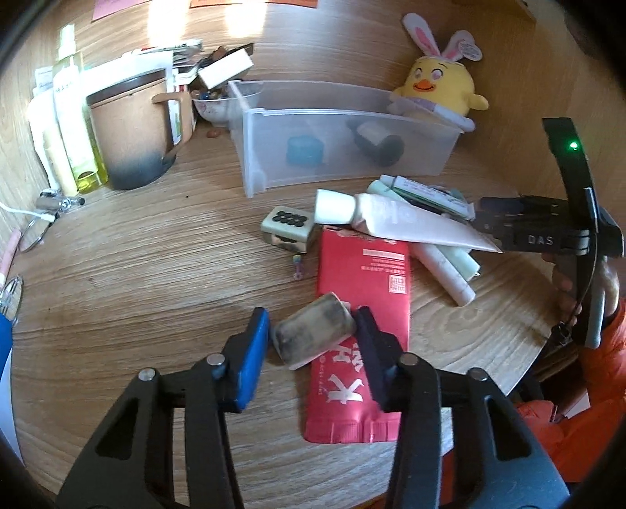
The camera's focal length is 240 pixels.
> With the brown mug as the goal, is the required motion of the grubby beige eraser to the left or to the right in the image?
Left
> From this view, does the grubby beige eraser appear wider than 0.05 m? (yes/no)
No
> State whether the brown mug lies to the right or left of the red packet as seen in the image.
Left
